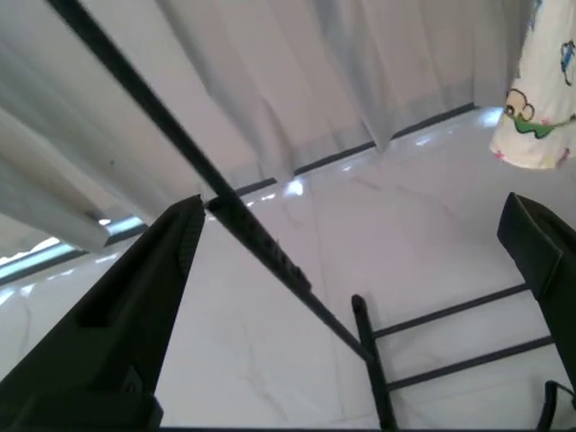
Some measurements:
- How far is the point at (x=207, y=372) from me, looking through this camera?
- Approximately 123 cm.
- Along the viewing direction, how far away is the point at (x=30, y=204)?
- About 149 cm from the camera.
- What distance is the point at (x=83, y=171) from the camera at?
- About 132 cm from the camera.
